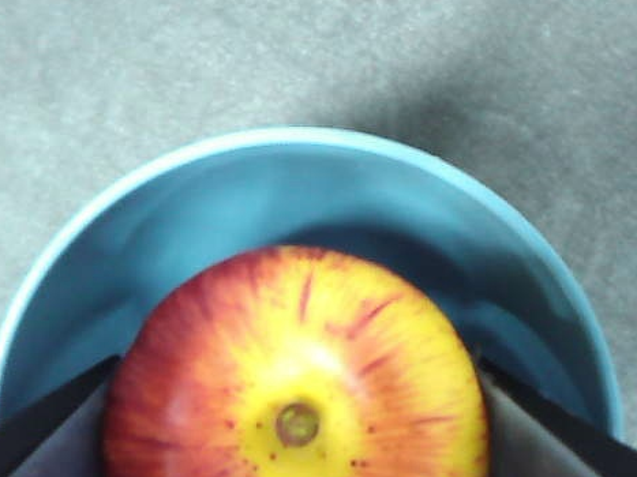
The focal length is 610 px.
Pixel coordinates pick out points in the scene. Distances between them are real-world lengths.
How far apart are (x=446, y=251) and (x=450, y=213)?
0.018 meters

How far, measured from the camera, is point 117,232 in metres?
0.132

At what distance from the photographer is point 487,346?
0.153 metres

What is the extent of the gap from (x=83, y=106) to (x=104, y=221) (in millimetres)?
64

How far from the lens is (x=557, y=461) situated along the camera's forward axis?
94 millimetres

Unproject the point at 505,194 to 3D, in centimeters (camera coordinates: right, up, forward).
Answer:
(5.0, 1.2, 16.8)

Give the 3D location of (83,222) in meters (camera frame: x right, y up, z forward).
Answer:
(-0.044, 0.003, 0.114)

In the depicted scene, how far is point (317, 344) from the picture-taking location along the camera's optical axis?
0.100 meters

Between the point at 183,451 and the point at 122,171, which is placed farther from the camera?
the point at 122,171

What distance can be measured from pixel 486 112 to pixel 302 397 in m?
0.103

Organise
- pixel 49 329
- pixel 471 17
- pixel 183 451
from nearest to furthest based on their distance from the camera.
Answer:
1. pixel 183 451
2. pixel 49 329
3. pixel 471 17

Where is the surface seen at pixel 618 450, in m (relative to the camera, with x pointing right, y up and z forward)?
(0.045, -0.032, 0.093)

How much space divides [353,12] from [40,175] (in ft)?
0.319

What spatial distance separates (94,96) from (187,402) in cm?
10.5

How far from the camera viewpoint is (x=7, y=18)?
170 millimetres

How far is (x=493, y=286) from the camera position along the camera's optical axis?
141mm

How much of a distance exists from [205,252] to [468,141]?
0.077 meters

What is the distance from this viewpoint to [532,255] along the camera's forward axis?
0.386ft

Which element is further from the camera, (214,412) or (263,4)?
(263,4)

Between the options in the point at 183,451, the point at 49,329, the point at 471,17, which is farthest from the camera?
the point at 471,17

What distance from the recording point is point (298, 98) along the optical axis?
0.169 metres

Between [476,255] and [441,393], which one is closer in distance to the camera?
[441,393]

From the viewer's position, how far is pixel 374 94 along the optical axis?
0.168 meters
